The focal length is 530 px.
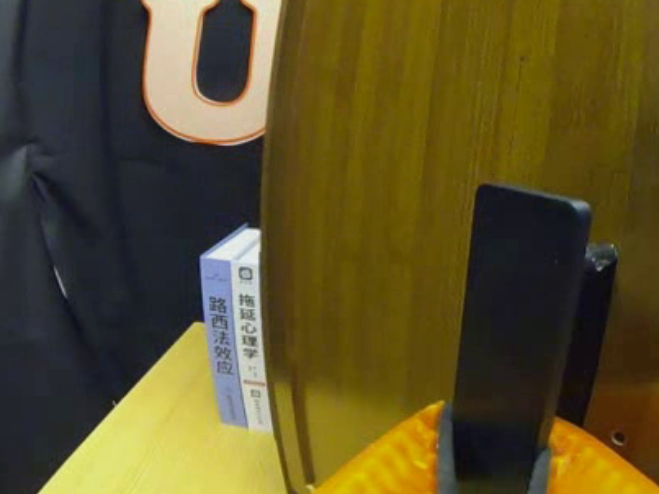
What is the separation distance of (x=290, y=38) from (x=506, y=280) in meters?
0.229

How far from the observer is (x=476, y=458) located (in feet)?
0.357

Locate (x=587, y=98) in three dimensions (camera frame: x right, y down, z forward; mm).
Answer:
(68, -44, 121)

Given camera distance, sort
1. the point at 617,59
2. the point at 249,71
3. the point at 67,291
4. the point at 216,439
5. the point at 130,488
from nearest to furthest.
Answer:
the point at 617,59, the point at 130,488, the point at 216,439, the point at 249,71, the point at 67,291

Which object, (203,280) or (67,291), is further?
(67,291)

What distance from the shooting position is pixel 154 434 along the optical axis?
563 mm

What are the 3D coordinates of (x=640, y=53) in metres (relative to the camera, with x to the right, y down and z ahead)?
(0.076, -0.054, 0.104)

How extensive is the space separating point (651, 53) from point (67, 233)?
3.290ft

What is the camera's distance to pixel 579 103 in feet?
0.404

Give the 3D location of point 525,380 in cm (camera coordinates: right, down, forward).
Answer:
(3.7, 3.2, 9.7)

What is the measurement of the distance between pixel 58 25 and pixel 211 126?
14.97 inches

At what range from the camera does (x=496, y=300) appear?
103 millimetres

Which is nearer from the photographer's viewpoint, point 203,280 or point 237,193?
point 203,280

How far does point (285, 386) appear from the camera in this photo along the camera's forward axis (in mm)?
331

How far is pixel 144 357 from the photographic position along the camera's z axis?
103.6 centimetres

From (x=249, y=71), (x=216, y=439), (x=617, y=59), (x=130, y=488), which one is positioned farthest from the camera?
(x=249, y=71)

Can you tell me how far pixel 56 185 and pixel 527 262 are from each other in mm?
963

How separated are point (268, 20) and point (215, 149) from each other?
25.6 centimetres

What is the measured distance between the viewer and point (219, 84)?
31.81 inches

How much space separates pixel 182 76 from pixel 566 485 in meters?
0.866

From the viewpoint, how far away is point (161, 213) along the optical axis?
0.921 meters

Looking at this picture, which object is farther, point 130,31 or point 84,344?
point 84,344

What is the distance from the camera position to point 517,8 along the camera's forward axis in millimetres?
135
